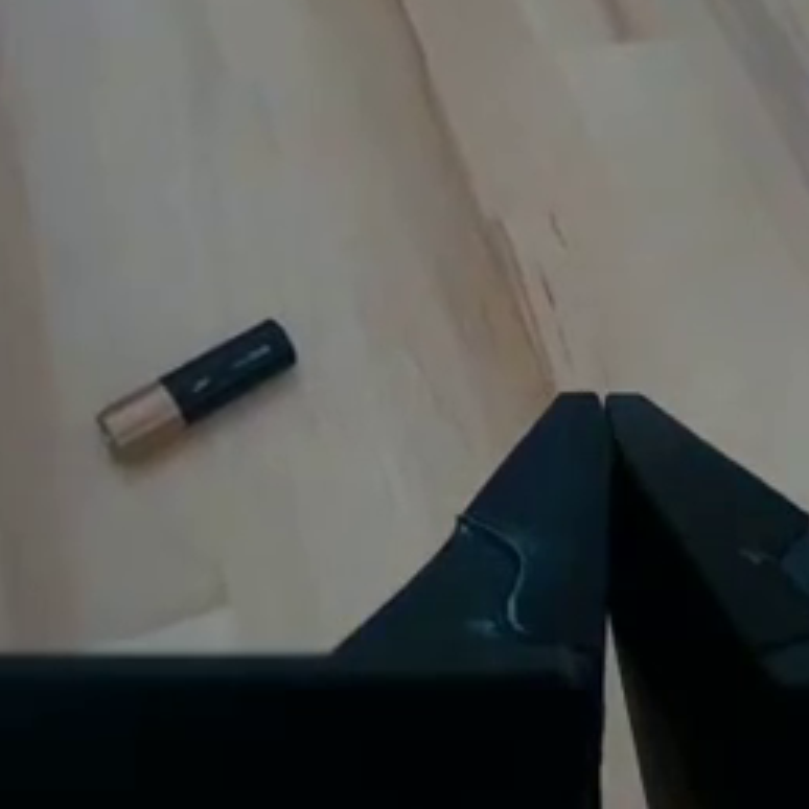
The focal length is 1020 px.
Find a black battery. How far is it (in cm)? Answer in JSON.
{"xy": [199, 387], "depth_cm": 24.7}
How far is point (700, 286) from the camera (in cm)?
30.8
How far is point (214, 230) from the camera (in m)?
0.29
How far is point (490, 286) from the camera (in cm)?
29.3
